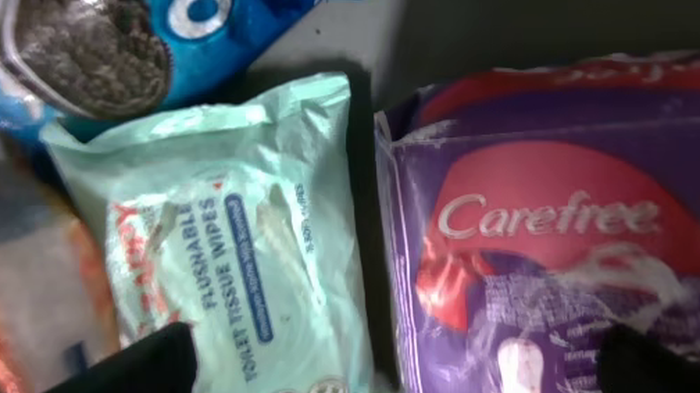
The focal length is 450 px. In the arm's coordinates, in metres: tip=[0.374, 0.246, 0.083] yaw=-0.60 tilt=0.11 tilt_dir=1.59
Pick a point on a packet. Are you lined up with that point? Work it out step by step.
Packet: at (210, 186)
Going straight down, the gripper lands at: (392, 313)
Gap right in the image ≈ -0.051 m
Gap up in the image ≈ 0.022 m
Image right, in the arm's axes = (cos(yaw), sin(yaw)) = (cos(-0.60), sin(-0.60)) = (0.825, -0.565)
Image up, in the arm's axes = (-sin(yaw), cos(yaw)) = (0.565, 0.825)
Move = gap right * image right + gap up * image up = -0.051 * (0.825, -0.565) + 0.022 * (0.565, 0.825) = (-0.030, 0.047) m
Goal = tip + move = (0.374, 0.246) + (-0.030, 0.047) = (0.344, 0.293) m
Distance to move = sqrt((-0.030)^2 + 0.047^2) = 0.056 m
Lined up (within 0.02 m)? 0.056 >= 0.02, so no
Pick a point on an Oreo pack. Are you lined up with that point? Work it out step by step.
Oreo pack: at (122, 24)
Going straight down, the gripper lands at: (392, 313)
Gap right in the image ≈ -0.064 m
Gap up in the image ≈ 0.064 m
Image right, in the arm's axes = (cos(yaw), sin(yaw)) = (cos(-0.60), sin(-0.60)) = (0.825, -0.565)
Image up, in the arm's axes = (-sin(yaw), cos(yaw)) = (0.565, 0.825)
Move = gap right * image right + gap up * image up = -0.064 * (0.825, -0.565) + 0.064 * (0.565, 0.825) = (-0.017, 0.089) m
Goal = tip + move = (0.374, 0.246) + (-0.017, 0.089) = (0.357, 0.335) m
Distance to move = sqrt((-0.017)^2 + 0.089^2) = 0.091 m
Lined up (within 0.02 m)? 0.091 >= 0.02, so no
